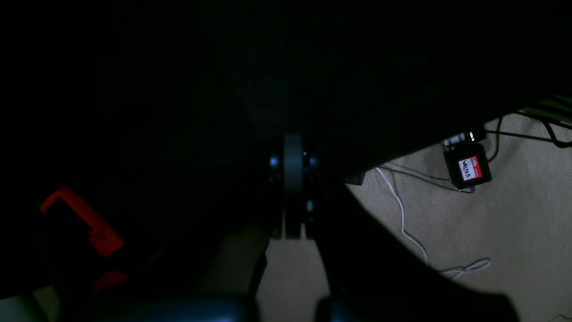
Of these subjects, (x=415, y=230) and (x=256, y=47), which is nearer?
(x=256, y=47)

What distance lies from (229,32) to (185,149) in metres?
0.07

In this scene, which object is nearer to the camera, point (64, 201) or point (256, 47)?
point (256, 47)

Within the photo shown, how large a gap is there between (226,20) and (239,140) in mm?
58

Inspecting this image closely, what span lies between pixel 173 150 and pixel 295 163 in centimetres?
8.8

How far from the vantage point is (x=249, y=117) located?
0.13 meters

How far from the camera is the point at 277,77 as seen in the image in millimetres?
119

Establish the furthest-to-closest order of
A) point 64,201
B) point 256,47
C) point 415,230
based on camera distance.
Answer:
point 415,230, point 64,201, point 256,47

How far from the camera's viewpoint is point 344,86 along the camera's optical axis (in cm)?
11.6

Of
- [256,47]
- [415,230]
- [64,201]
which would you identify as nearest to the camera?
[256,47]

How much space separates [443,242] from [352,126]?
0.99m

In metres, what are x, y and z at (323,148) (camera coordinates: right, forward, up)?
(0.018, 0.128, 0.008)

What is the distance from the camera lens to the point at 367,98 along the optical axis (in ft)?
0.38

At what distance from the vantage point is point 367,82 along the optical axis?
0.11m

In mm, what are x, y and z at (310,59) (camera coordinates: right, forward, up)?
(10, 114, 49)

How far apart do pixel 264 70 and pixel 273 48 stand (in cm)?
1.1

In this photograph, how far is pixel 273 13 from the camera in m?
0.11

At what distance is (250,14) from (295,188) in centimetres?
8.3

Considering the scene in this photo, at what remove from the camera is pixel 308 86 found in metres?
0.12

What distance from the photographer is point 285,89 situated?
0.12 meters

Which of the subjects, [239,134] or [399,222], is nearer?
[239,134]

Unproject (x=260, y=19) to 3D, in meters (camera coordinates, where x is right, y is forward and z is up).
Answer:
(-0.014, 0.110, 0.066)

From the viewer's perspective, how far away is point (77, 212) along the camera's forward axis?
0.518ft
